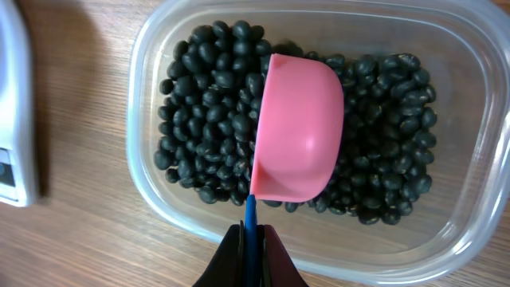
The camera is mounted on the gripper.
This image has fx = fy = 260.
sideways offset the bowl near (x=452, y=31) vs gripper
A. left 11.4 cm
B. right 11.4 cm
B. right 11.4 cm
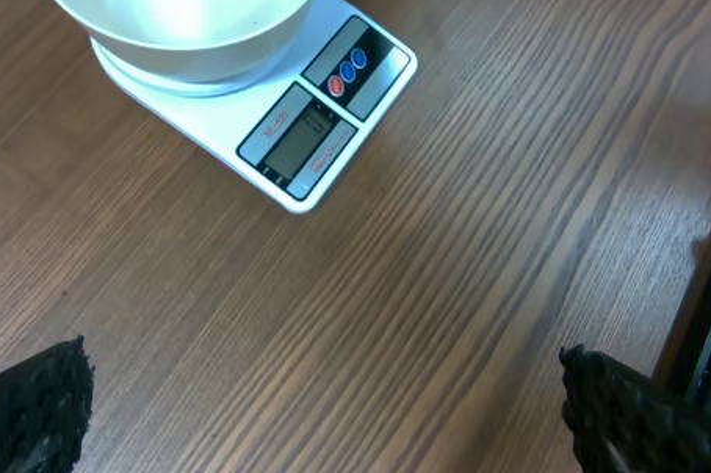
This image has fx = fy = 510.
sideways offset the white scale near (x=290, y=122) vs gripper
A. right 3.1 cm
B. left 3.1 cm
B. left 3.1 cm
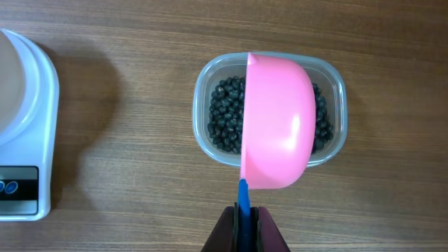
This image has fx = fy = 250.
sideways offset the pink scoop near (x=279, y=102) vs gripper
right 1.4 cm
